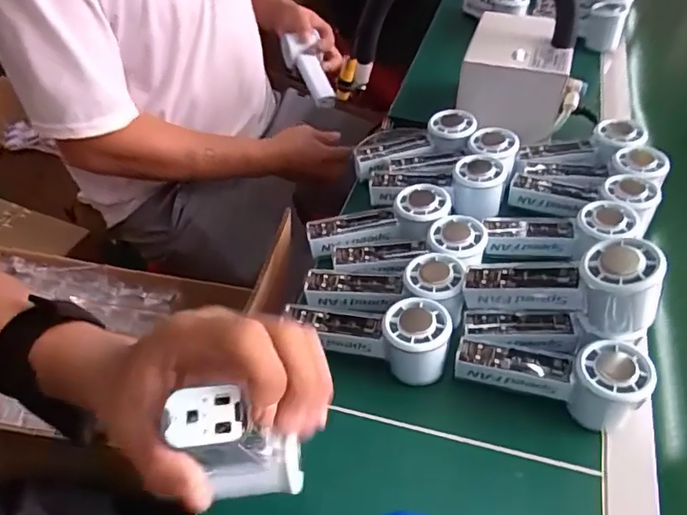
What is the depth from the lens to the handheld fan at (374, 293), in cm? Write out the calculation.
Edge pixels: (307, 272), (461, 291)
Physical span across the view: about 14.9 cm
Span in the image = sqrt((461 - 307)^2 + (291 - 272)^2) = 155 px
Focal length: about 520 px
Distance = focal length * physical span / span in the image = 520 * 14.9 / 155 = 50.0 cm
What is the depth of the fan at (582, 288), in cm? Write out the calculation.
Edge pixels: (463, 288), (662, 288)
Physical span across the view: about 16.7 cm
Span in the image = 662 - 463 = 199 px
Distance = focal length * physical span / span in the image = 520 * 16.7 / 199 = 43.6 cm
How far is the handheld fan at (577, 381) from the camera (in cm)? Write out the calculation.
Edge pixels: (455, 377), (656, 381)
Physical span across the view: about 17.0 cm
Span in the image = sqrt((656 - 455)^2 + (381 - 377)^2) = 201 px
Distance = focal length * physical span / span in the image = 520 * 17.0 / 201 = 44.0 cm
